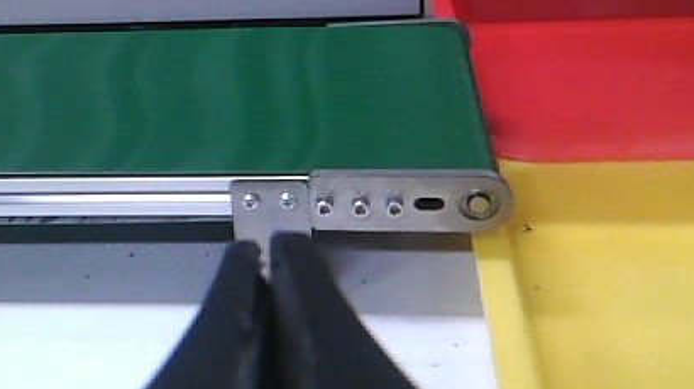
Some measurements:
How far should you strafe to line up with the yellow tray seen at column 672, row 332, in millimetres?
right 161 mm
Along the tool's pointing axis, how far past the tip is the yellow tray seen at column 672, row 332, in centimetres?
18.3 cm
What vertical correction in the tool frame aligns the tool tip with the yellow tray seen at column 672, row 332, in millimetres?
down 144 mm
